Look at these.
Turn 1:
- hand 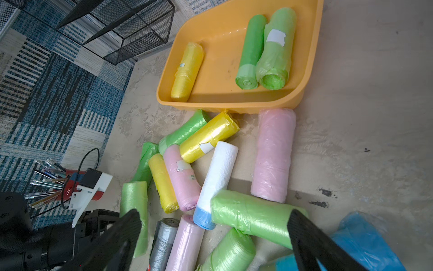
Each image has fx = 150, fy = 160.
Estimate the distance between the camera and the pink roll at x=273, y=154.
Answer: Approximately 232 millimeters.
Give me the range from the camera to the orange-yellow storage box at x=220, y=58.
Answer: Approximately 409 millimeters.
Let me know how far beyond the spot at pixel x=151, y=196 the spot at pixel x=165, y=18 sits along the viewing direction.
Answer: Approximately 83 millimeters.
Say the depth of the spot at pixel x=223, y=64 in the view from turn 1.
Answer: Approximately 398 millimeters.
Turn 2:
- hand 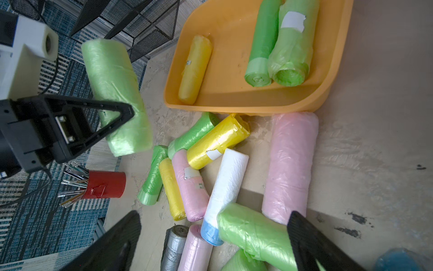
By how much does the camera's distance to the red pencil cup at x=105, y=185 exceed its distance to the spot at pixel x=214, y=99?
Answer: Approximately 168 millimeters.
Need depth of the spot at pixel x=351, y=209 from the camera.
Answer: Approximately 182 millimeters.
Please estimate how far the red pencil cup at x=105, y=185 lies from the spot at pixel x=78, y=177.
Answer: Approximately 82 millimeters.
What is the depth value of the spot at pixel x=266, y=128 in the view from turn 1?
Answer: Approximately 246 millimeters.
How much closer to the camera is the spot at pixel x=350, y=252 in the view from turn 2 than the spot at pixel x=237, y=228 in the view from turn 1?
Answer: 58 millimeters.
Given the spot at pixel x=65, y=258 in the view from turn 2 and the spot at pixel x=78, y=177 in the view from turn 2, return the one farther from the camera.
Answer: The spot at pixel x=65, y=258 in the view from turn 2.
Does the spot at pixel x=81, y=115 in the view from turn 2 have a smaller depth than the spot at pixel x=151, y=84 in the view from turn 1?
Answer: Yes.
